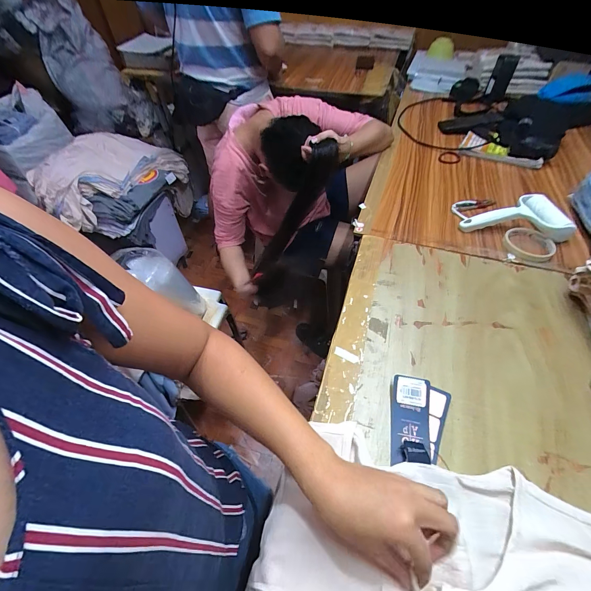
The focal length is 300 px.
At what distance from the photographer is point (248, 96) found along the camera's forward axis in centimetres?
108.9

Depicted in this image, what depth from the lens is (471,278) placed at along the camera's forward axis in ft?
1.668

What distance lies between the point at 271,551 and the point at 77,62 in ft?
9.374

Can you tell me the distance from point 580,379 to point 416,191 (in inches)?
19.34

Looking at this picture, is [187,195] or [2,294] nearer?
[2,294]

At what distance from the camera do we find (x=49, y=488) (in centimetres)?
13.4

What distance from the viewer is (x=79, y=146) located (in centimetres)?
135.5

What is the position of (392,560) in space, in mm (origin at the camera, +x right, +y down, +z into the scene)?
(78, 213, 240)

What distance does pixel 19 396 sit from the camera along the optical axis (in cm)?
13.5

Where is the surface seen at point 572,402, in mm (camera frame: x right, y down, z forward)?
(353, 137, 382)

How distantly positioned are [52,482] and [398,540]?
22.8cm

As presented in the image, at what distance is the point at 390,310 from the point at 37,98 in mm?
2195

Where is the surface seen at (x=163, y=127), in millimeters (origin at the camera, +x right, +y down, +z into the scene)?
(-733, -933, 1656)

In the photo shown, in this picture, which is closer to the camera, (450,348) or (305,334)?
(450,348)

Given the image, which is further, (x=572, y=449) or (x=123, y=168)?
(x=123, y=168)

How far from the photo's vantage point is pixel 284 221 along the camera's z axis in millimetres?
1002

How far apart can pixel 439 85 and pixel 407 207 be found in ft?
2.801

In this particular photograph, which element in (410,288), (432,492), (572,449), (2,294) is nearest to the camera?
(2,294)

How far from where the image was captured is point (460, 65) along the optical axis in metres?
1.309

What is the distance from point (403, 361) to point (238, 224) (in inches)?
28.15

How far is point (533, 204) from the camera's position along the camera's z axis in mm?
626

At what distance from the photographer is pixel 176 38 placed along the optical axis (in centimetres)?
104.2

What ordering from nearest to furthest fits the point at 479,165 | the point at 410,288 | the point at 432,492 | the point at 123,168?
1. the point at 432,492
2. the point at 410,288
3. the point at 479,165
4. the point at 123,168
